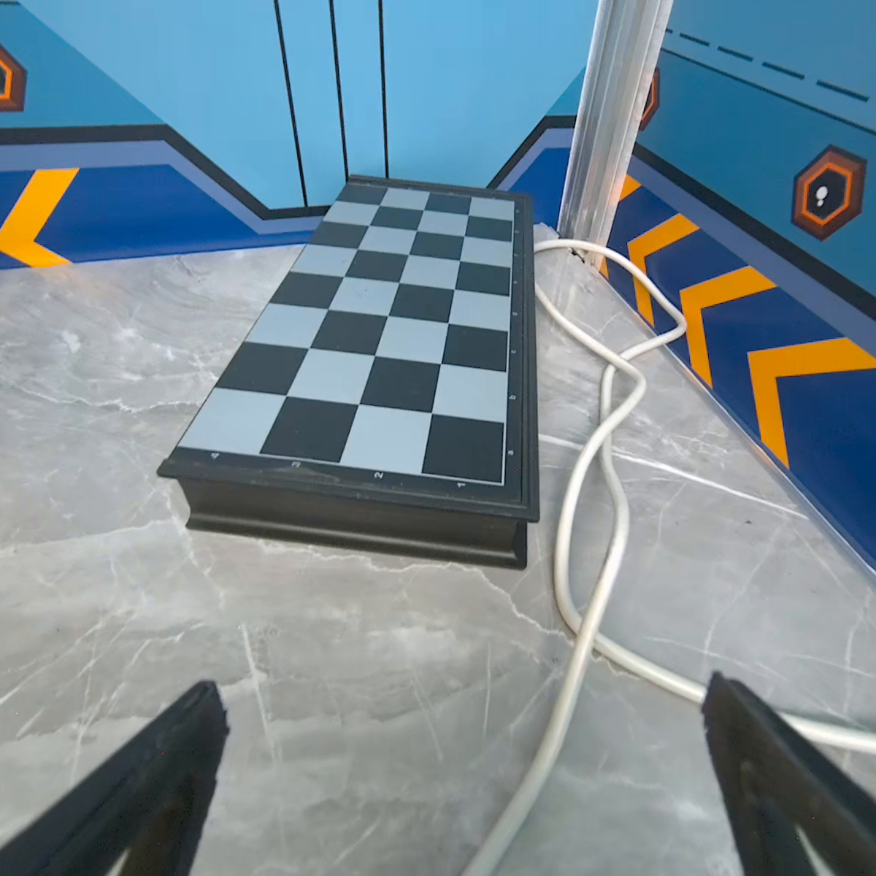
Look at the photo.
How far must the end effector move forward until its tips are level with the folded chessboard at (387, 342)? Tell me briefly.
Around 0.199 metres to go.
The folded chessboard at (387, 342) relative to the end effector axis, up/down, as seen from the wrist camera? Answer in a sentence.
Shift 0.006 metres up to line up.
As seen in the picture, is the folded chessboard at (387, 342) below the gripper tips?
No.
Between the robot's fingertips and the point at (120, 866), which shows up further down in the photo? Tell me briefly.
In the photo, the point at (120, 866) appears further down.
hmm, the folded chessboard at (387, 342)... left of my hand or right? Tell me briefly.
My answer: left.
